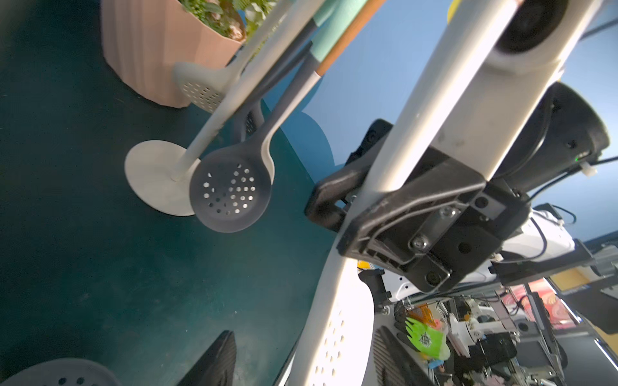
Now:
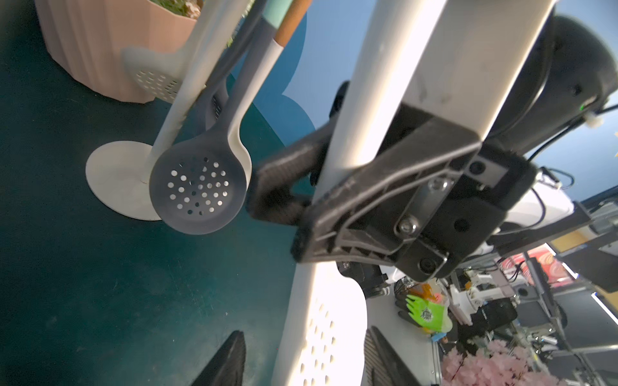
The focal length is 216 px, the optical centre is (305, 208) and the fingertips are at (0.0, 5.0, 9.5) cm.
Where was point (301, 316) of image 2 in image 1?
[326, 306]
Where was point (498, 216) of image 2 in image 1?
[495, 244]
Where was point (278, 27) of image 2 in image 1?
[321, 61]
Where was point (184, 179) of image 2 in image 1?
[218, 181]
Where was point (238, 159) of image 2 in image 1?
[267, 169]
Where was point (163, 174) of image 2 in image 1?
[201, 175]
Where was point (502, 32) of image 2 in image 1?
[513, 95]
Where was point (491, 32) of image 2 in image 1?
[504, 94]
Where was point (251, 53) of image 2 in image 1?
[295, 80]
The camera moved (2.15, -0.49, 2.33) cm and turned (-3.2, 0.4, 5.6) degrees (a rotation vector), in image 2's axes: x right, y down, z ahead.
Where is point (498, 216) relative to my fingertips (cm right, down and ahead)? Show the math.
In image 1: (495, 244)
Lens distortion: small
With the camera's turn undone = (495, 244) rotated by (3.2, -0.4, -5.6) degrees = (493, 213)
Parallax in x = 493 - 498 = -5 px, too small to triangulate
Depth ~ 8.9 cm
Right of the camera = (x - centre x) * depth / focal length = (498 - 305) * 8.9 / 216 = 8.0 cm
Down from the camera = (y - centre y) * depth / focal length = (216 - 208) * 8.9 / 216 = 0.3 cm
Offset = (right, down, depth) - fingertips = (8.0, 0.3, 8.9) - (0.0, 5.0, 9.5) = (8.0, -4.7, -0.6) cm
Between the fingers? no
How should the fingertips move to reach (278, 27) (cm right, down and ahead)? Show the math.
In image 1: (321, 61)
Lens distortion: small
With the camera's turn undone = (321, 61) rotated by (3.2, -0.4, -5.6) degrees = (305, 42)
Parallax in x = 305 - 278 = 27 px
Pixels from centre = 305 - 305 = 0 px
Depth = (focal length * move right - pixels from centre * move ahead) / parallax = (216 * 2.15 - 0 * 2.33) / 27 = (464.4 - 0) / 27 = 464.4 / 27 = 17.2 cm
Right of the camera ~ -2.1 cm
Down from the camera ~ -13.5 cm
Offset = (right, down, depth) - fingertips = (-2.1, -13.5, 17.2) - (0.0, 5.0, 9.5) = (-2.1, -18.5, 7.7) cm
Between the fingers? no
